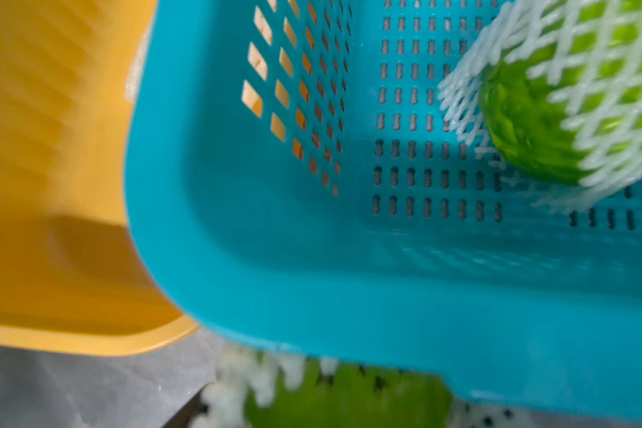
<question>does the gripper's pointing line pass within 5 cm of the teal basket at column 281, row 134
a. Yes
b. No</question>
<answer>b</answer>
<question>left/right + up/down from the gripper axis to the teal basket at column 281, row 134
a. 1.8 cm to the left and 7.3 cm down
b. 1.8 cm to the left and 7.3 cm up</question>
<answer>b</answer>
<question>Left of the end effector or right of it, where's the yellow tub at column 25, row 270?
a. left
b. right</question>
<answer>a</answer>
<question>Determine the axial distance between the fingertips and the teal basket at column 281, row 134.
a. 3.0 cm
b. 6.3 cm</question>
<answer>a</answer>
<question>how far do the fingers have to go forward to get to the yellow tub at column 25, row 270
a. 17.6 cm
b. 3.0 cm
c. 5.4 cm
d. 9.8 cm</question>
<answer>c</answer>
